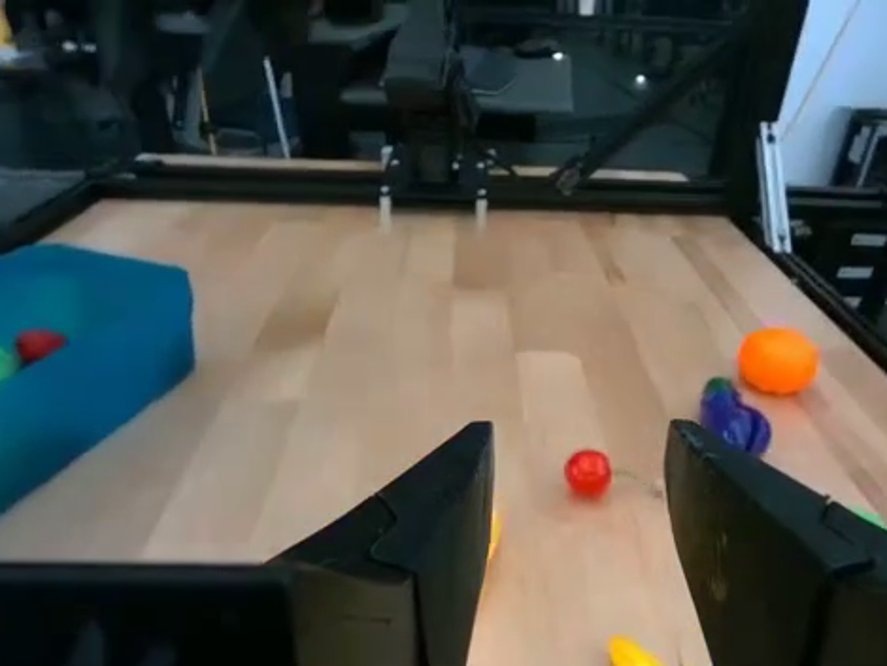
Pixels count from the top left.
Width of the small red ball at [587, 470] please. 2.4 cm.
the depth at the small red ball at [587, 470]? 31.8 cm.
